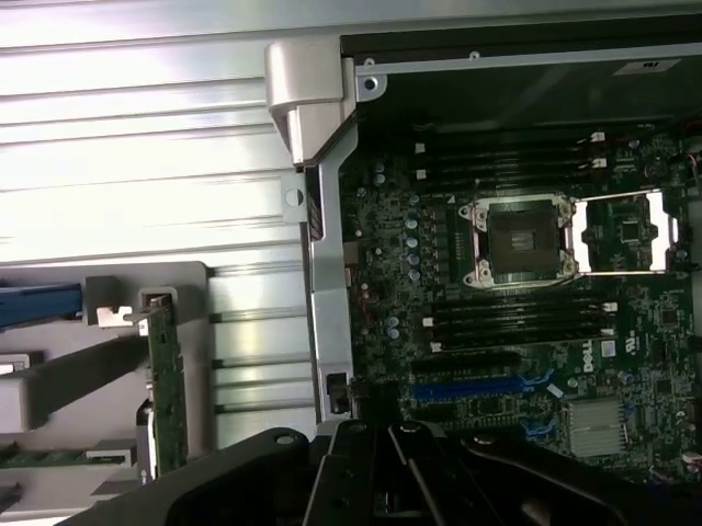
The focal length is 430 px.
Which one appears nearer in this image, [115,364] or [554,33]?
[554,33]

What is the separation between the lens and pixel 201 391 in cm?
36.9

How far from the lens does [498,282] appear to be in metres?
0.353

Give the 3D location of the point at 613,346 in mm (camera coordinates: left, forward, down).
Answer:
(-221, 358, 66)

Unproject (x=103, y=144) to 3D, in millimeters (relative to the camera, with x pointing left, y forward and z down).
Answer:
(210, 365, -106)

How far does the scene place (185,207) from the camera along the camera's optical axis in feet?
1.205

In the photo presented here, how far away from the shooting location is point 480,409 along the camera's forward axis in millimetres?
358

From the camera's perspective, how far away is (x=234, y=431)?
1.225 feet

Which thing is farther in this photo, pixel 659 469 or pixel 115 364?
pixel 659 469

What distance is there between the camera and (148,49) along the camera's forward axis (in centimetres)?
36.2

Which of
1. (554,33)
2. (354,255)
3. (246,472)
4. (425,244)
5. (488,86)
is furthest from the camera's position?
(425,244)

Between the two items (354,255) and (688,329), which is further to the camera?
(688,329)

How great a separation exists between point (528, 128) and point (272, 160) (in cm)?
21.2

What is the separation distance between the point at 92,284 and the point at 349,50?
264mm

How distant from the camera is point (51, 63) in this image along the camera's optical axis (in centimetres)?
36.2

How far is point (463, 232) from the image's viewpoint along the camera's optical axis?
0.352m

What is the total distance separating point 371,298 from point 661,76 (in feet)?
0.787

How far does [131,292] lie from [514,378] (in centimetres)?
32.9

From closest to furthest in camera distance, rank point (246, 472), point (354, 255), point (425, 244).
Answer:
point (246, 472)
point (354, 255)
point (425, 244)

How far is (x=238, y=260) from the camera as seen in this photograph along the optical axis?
36.9cm

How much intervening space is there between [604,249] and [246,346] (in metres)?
0.313

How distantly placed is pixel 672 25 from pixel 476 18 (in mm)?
187

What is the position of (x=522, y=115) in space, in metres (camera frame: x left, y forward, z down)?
(-0.130, 0.323, -0.115)
